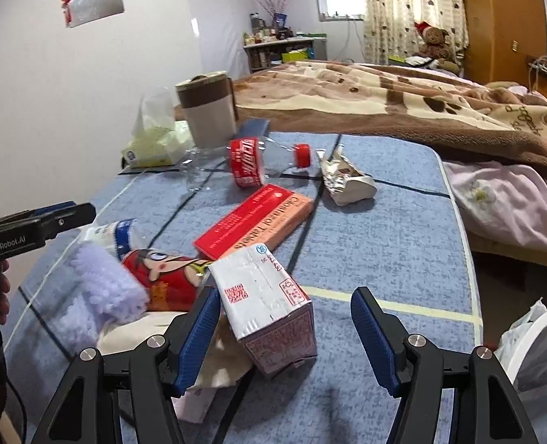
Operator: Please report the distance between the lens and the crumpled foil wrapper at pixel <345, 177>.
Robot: 9.7 inches
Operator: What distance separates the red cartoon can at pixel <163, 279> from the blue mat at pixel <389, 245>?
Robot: 7.3 inches
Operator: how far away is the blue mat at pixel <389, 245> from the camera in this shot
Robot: 8.0 inches
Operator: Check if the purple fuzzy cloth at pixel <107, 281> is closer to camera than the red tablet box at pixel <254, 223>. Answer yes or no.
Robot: yes
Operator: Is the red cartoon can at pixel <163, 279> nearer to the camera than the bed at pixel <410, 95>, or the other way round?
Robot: the red cartoon can
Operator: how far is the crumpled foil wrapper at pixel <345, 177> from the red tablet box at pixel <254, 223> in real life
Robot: 4.1 inches
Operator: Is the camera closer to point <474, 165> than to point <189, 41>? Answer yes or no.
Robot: yes
